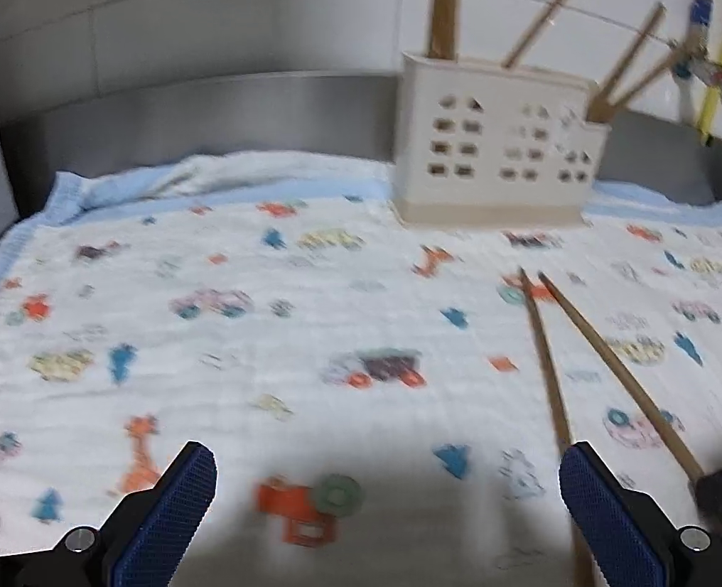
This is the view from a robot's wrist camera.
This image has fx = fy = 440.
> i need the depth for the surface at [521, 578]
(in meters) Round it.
0.14 meters
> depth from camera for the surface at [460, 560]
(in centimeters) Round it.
15 centimeters
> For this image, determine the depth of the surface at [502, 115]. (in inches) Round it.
12 inches
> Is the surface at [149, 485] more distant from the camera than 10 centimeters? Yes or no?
Yes
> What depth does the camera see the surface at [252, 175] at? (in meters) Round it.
0.42 meters
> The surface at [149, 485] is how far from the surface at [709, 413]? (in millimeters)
317 millimeters
